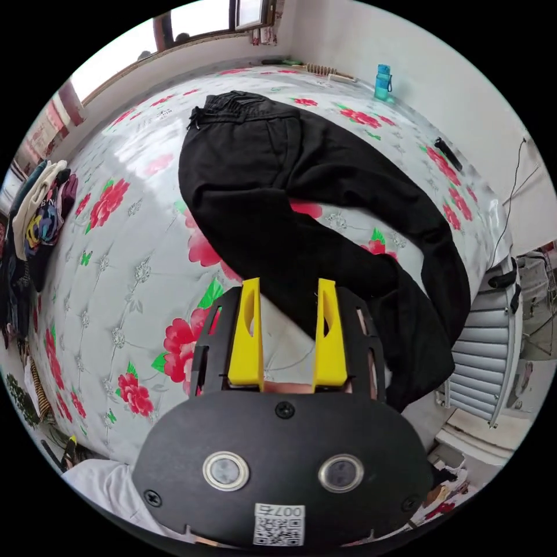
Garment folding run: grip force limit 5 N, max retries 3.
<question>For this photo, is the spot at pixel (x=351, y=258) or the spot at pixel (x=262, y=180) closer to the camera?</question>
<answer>spot at pixel (x=351, y=258)</answer>
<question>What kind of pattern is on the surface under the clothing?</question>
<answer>Red flowers with green leaves, on pale grey.</answer>
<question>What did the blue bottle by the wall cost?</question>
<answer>Can't tell from a photo.</answer>
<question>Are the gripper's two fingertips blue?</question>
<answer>No, they're yellow.</answer>
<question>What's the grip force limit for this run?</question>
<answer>5 N</answer>
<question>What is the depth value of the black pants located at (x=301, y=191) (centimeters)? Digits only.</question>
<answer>16.8</answer>
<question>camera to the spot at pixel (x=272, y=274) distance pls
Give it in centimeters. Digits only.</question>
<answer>15.0</answer>
